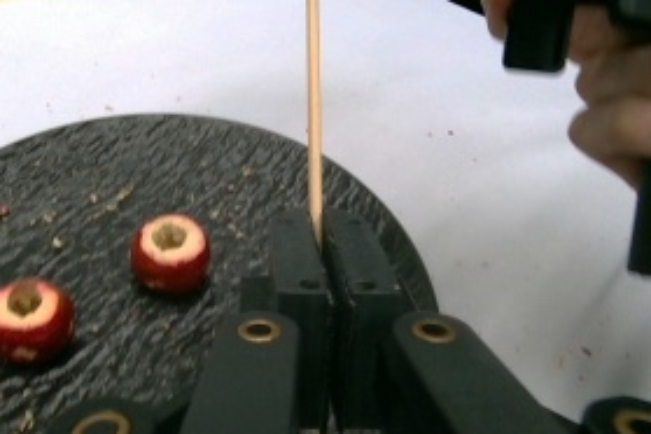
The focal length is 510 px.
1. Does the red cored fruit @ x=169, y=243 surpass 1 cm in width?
Yes.
